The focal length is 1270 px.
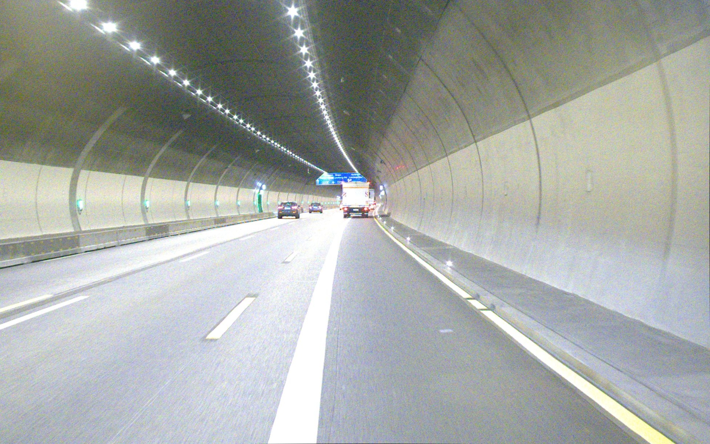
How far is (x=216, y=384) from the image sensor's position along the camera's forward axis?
417 inches

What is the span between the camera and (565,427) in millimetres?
8590

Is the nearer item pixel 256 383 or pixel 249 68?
pixel 256 383

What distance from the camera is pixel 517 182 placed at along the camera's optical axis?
95.6ft

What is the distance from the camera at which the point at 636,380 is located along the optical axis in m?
10.4

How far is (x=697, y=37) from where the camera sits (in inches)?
508

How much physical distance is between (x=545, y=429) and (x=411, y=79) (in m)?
34.0

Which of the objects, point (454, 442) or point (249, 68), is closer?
point (454, 442)

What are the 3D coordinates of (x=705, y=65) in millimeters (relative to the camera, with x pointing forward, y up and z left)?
(12853, 1531, -3578)

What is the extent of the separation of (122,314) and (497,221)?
17074 millimetres

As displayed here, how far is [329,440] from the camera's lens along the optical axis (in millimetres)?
8232

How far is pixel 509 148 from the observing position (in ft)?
97.6

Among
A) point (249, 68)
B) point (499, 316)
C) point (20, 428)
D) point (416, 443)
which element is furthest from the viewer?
point (249, 68)

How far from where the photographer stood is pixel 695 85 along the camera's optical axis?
43.9 ft

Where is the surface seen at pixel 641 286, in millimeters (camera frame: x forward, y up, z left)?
(15529, -841, -3541)

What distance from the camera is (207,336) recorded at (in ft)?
45.9

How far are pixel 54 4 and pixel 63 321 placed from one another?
74.6ft

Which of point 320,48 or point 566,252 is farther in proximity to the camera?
point 320,48

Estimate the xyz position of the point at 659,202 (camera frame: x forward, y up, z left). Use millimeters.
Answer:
(15432, 186, -3740)

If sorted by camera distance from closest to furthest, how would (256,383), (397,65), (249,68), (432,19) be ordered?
(256,383)
(432,19)
(397,65)
(249,68)

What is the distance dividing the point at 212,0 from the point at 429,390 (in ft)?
111

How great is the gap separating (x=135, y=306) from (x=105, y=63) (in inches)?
1243

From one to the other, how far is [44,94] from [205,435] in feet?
128
